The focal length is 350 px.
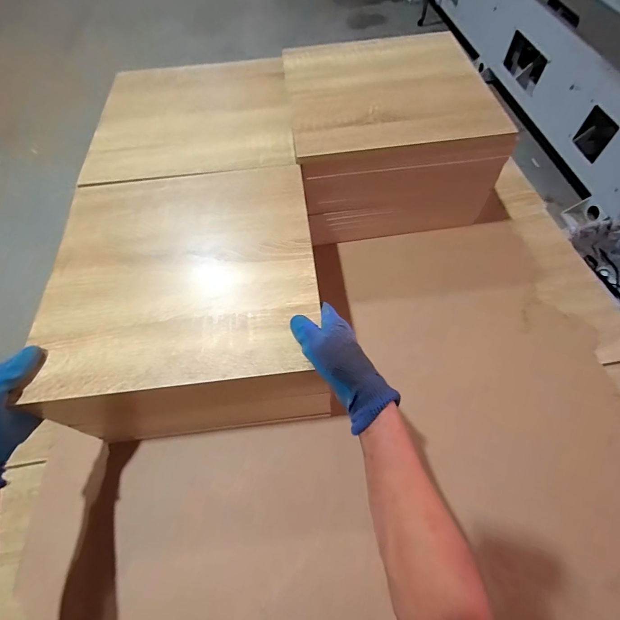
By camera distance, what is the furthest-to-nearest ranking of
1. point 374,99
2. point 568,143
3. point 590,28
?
point 568,143 > point 590,28 > point 374,99

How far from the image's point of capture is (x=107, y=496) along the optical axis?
546 millimetres

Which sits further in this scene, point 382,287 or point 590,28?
point 590,28

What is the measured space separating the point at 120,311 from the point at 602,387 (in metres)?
0.782

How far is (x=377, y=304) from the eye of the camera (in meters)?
0.687

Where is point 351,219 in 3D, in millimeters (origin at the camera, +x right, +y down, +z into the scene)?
(87, -191, 732)

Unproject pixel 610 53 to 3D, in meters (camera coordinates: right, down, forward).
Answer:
(1.467, -1.249, 1.693)

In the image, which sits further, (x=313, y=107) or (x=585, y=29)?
(x=585, y=29)

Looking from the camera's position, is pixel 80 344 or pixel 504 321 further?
pixel 504 321

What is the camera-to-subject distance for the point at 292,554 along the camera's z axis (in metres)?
0.497

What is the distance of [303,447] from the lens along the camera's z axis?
0.564 m

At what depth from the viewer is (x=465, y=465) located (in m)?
0.556

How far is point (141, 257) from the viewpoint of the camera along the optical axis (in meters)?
0.509

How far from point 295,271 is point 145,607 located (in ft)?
1.647

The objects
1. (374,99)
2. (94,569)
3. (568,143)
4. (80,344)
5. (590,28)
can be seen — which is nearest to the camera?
(80,344)

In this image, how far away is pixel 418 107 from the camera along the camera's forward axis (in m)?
0.637

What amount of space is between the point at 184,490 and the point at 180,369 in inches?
10.26

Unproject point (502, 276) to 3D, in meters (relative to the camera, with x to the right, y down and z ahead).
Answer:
(0.414, -0.071, 0.746)

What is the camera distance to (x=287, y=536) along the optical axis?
1.658 ft

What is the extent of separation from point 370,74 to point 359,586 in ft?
2.920

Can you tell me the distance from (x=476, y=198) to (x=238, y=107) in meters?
0.525

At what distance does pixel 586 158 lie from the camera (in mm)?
1997

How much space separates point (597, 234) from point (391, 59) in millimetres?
1657
